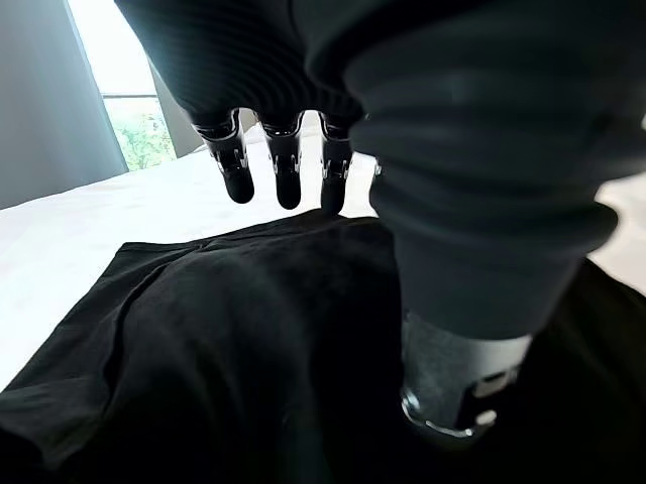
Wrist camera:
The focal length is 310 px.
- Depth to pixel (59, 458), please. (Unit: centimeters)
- Approximately 9.7 cm.
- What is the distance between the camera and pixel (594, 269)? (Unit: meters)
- Maybe 0.185 m.
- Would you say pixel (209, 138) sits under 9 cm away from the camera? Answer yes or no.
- No
